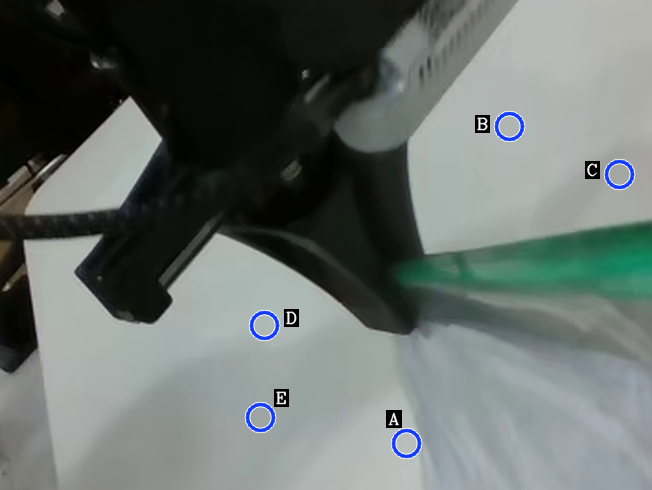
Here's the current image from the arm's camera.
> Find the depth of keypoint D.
Close to 0.530m.
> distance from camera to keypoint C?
0.422m, roughly.
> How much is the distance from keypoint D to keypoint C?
About 0.186m.
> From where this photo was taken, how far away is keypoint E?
Around 0.498m.
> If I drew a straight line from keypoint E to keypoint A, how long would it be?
Around 0.094m.
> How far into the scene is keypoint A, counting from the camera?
The depth is 0.424m.
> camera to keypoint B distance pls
About 0.474m from the camera.
